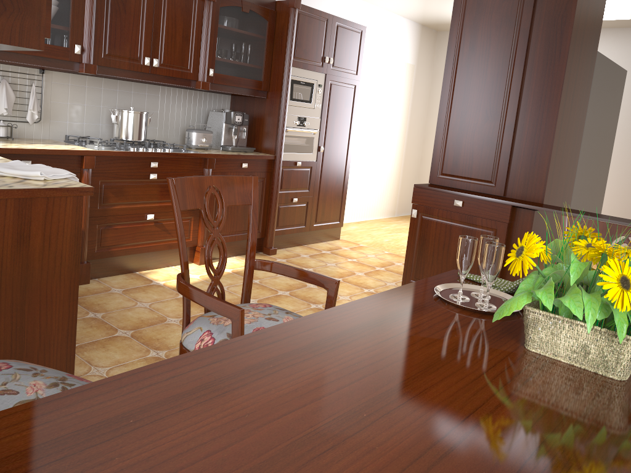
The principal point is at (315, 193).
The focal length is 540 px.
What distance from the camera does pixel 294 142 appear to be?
14.9 ft

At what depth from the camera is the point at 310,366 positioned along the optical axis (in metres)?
0.84

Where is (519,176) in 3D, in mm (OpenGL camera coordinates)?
(1199, 97, -3197)

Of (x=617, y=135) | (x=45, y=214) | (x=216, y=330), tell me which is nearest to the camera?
(x=216, y=330)

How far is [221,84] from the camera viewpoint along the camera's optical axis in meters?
4.03

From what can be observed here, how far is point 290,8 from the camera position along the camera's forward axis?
4195 mm

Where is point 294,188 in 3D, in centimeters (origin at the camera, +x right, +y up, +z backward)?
(-18, 4, -464)

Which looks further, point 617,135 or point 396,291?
point 617,135

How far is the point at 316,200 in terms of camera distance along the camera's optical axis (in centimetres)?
490

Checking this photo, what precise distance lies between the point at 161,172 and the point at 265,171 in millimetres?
958

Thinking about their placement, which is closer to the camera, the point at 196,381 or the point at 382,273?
the point at 196,381

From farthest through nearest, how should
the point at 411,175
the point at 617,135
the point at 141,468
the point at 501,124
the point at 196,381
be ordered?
the point at 411,175 → the point at 617,135 → the point at 501,124 → the point at 196,381 → the point at 141,468

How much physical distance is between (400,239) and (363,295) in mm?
2099

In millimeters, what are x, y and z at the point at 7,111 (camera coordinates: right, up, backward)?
(-1859, 494, -3291)

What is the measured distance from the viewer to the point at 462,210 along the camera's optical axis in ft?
10.6

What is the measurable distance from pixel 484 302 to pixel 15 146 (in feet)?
8.78

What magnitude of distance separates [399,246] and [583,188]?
1981 millimetres

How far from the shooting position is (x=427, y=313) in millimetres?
1148

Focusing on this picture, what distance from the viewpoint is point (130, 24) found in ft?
11.1

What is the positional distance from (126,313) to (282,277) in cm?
123

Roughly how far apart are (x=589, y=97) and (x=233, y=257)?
2747mm

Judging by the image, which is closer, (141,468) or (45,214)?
(141,468)

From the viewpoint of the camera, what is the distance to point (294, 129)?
4497 mm
